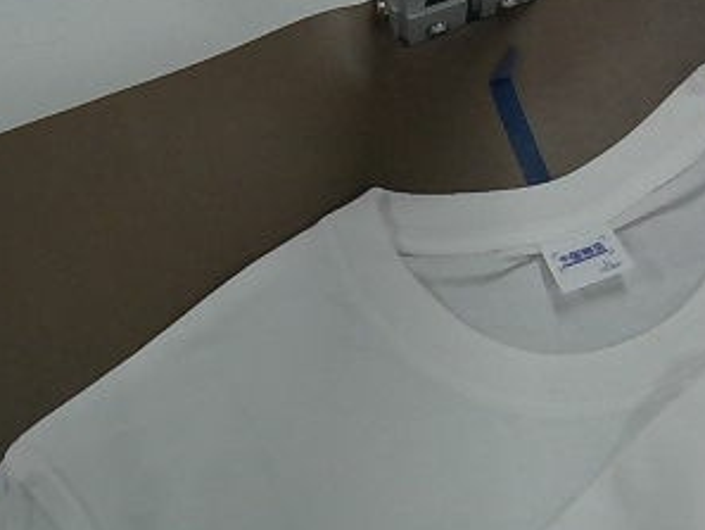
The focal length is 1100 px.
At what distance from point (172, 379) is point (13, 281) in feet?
0.283

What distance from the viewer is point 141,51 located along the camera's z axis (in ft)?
2.059

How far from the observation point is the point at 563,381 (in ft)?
1.447

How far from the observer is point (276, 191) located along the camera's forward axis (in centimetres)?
47.7

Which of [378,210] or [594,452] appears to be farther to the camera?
[378,210]

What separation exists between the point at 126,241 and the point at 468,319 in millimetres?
151

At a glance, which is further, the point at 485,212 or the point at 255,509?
the point at 485,212

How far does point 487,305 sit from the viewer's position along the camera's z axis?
0.453 meters

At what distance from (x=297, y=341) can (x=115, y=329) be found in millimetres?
79

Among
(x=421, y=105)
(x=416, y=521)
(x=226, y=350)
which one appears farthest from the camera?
(x=421, y=105)

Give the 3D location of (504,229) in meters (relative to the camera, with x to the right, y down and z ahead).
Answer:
(0.063, -0.015, 0.463)

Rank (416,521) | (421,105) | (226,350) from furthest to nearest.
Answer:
(421,105), (226,350), (416,521)

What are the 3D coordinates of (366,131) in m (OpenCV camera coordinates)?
(0.006, -0.058, 0.483)

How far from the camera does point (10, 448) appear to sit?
443 millimetres

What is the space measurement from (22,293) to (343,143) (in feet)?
0.506

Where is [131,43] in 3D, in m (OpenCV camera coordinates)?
(-0.128, -0.128, 0.629)

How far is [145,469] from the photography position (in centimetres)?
43.9

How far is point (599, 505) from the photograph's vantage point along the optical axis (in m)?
0.424

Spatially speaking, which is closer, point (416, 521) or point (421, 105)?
point (416, 521)

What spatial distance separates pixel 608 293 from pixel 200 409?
0.172 metres

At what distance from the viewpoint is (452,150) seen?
478 mm

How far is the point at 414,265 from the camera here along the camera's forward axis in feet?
1.509

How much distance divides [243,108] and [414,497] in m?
0.187
